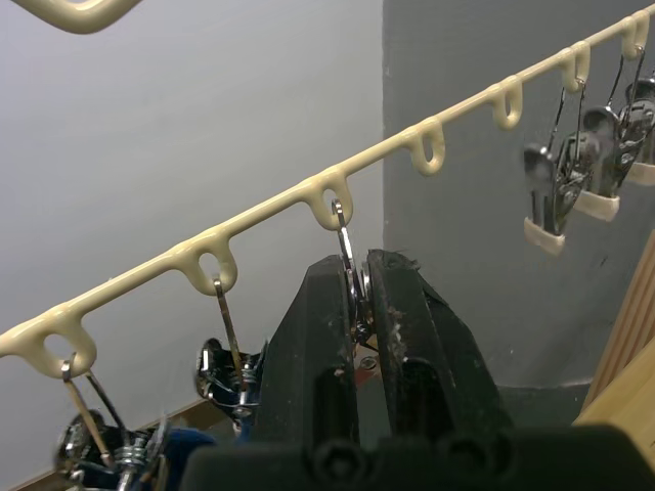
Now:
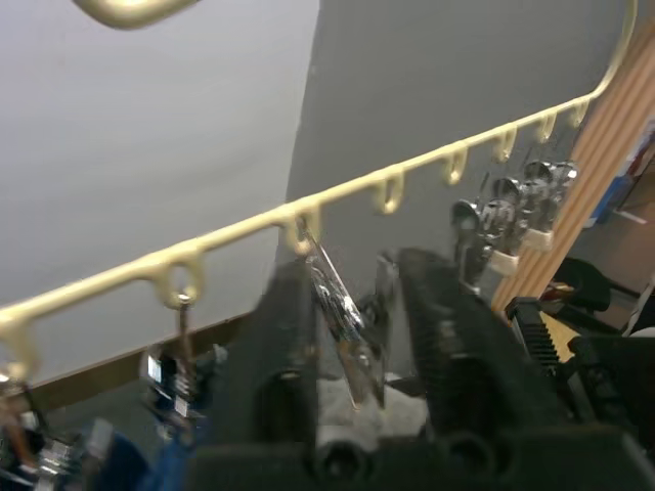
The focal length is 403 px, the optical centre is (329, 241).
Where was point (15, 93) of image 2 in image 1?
[137, 160]
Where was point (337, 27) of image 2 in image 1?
[401, 23]
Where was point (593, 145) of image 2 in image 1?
out of view
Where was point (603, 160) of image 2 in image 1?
out of view
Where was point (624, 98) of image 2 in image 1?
out of view
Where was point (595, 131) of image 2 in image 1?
out of view
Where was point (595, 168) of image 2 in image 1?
out of view
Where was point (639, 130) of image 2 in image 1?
out of view
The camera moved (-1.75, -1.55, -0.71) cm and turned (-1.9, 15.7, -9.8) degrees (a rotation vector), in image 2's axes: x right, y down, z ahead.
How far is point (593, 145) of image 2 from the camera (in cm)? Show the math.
Match in image 1: out of view, so can't triangulate
Estimated depth ≈ 37.9 cm
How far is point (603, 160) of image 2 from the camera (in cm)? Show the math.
Match in image 1: out of view, so can't triangulate
Estimated depth ≈ 37.9 cm
